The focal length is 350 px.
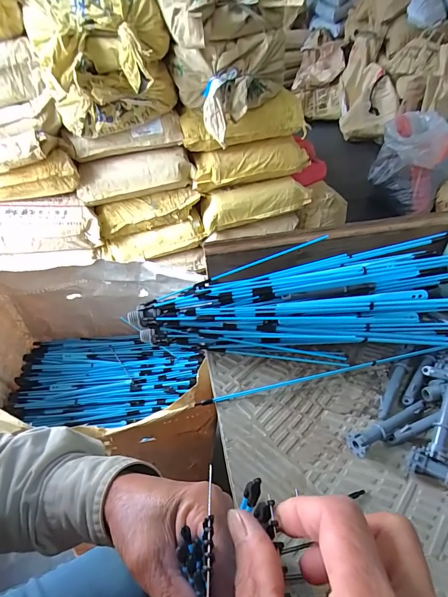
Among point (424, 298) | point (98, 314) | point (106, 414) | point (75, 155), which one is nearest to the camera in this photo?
point (424, 298)

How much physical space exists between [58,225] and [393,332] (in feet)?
3.904

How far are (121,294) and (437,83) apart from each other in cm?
230.8

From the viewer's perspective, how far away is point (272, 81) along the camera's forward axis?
45.30 inches

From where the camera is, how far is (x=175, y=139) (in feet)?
3.898

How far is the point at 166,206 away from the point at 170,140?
0.222m

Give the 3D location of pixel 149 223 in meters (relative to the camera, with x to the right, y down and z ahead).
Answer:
(-0.280, -0.281, 1.325)

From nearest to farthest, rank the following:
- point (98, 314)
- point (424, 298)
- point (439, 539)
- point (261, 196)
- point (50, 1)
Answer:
point (439, 539) < point (424, 298) < point (98, 314) < point (50, 1) < point (261, 196)

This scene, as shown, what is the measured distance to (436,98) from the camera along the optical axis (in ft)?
6.548

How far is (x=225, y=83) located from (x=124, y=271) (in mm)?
732

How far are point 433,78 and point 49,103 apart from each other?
83.61 inches

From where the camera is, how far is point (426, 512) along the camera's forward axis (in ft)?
0.891

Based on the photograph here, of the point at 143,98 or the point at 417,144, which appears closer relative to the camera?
the point at 143,98

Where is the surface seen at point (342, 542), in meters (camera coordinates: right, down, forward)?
(0.042, 0.085, 0.117)

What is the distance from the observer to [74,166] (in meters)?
1.161

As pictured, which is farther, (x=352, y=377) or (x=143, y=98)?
(x=143, y=98)

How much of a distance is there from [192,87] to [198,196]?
13.92 inches

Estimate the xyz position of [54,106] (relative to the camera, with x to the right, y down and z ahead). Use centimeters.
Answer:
(-50.0, -56.3, 105.5)

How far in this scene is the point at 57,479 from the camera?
25.2cm

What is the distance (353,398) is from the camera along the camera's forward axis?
352mm

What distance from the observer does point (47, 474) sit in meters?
0.256

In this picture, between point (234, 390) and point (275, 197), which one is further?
point (275, 197)

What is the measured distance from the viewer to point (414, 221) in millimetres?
425
